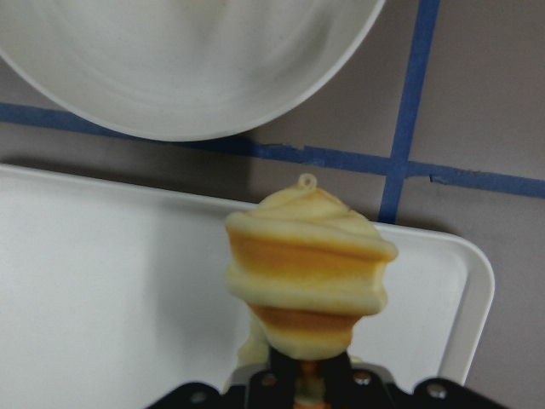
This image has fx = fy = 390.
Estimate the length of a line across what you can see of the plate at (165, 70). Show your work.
True size ≈ 14.2 cm
Edge pixels: (15, 70), (337, 70)
Apparent size = 337 - 15 = 322 px
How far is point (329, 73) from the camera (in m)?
0.171
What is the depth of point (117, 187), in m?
0.207
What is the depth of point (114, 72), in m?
0.193
